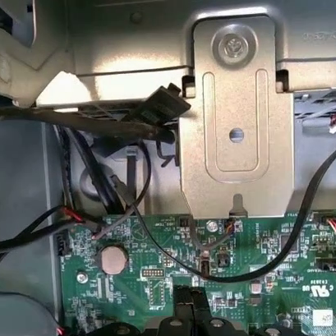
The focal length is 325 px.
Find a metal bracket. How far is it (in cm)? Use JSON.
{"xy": [233, 123], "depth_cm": 13.6}
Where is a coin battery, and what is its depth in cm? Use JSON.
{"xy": [113, 260], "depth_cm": 22.6}
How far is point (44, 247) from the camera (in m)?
0.217
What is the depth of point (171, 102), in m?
0.130
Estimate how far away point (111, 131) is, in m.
0.134
